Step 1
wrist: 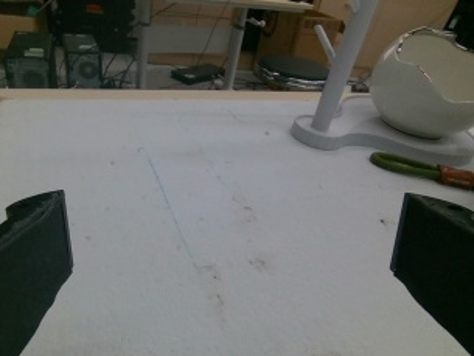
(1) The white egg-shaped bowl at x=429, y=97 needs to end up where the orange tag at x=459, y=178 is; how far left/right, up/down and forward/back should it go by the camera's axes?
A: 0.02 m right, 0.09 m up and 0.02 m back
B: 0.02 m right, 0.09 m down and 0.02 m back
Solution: B
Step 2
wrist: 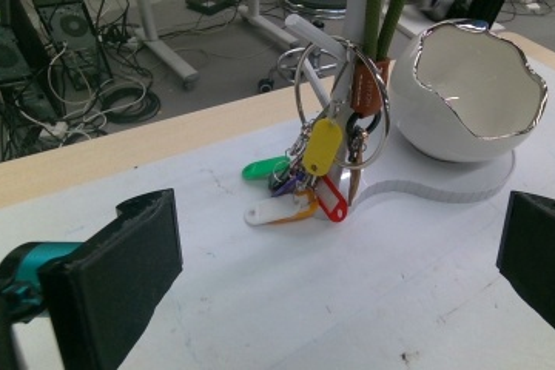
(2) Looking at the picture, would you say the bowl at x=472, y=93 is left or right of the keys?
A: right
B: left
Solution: A
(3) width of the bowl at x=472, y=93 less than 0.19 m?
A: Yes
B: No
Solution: A
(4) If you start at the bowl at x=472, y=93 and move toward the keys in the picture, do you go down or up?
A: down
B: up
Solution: A
